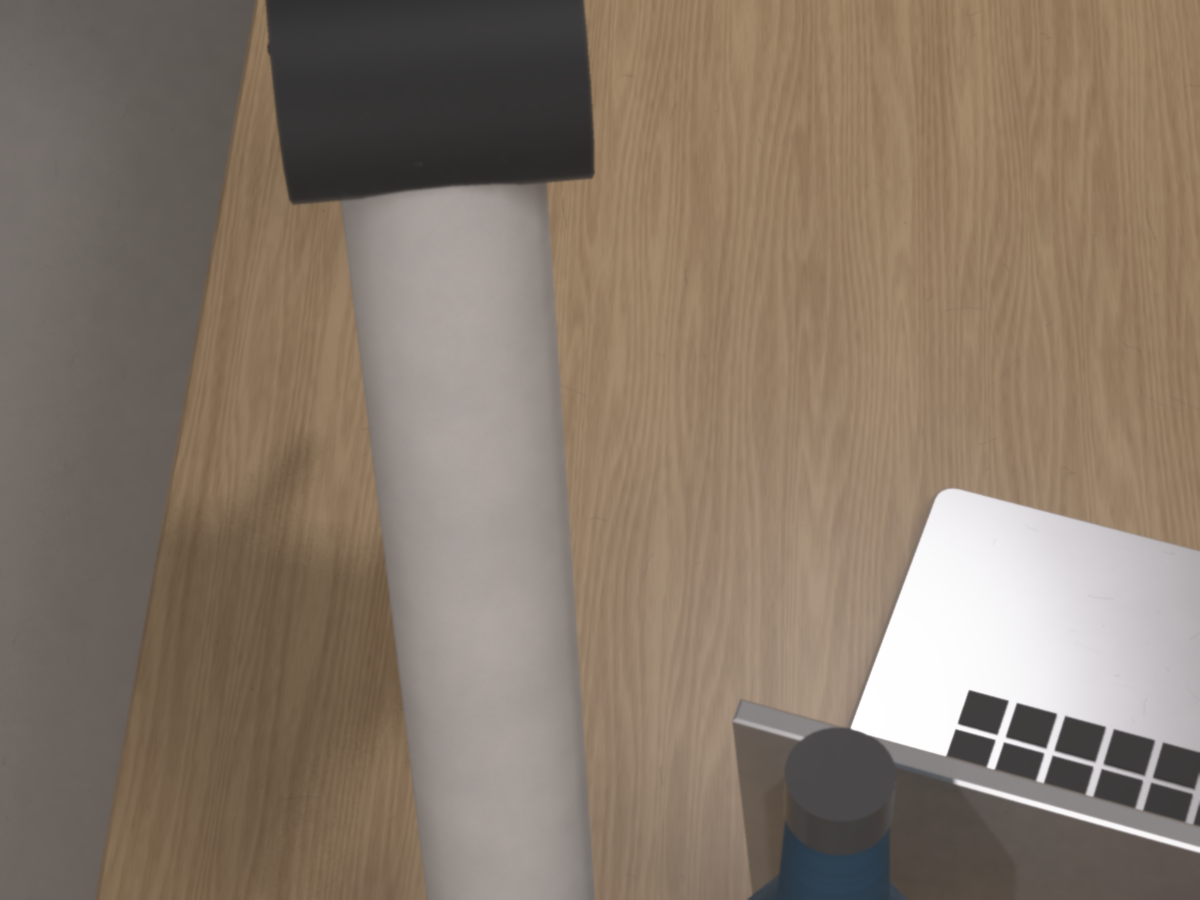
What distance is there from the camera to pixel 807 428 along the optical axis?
1.305m

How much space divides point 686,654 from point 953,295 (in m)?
0.221

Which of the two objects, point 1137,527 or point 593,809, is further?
point 1137,527

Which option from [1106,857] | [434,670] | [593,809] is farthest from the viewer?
[593,809]

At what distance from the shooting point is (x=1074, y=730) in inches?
46.90

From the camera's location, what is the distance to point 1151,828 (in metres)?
0.925

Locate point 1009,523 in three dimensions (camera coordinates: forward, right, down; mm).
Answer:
(1255, 164, 29)

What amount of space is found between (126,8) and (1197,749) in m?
1.823

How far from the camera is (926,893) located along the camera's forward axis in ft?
3.355

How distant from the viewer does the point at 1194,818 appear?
116.6 centimetres

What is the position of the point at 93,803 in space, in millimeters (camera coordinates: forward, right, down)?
(2280, -369, 257)

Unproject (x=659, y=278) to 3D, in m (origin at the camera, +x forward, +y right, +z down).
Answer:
(1.360, 0.026, -0.074)

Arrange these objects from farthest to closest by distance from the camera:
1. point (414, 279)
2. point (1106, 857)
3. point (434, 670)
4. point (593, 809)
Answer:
1. point (593, 809)
2. point (1106, 857)
3. point (434, 670)
4. point (414, 279)

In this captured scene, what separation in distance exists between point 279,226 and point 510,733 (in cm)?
60.6

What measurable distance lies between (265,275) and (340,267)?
0.033 meters

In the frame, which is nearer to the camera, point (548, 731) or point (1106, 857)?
point (548, 731)

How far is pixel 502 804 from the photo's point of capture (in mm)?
835

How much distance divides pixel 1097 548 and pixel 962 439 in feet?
0.273

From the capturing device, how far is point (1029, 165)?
4.581 feet

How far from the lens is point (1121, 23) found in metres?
1.452

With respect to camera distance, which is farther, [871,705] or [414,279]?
[871,705]

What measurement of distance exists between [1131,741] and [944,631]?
86mm

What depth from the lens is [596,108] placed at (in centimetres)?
142.6
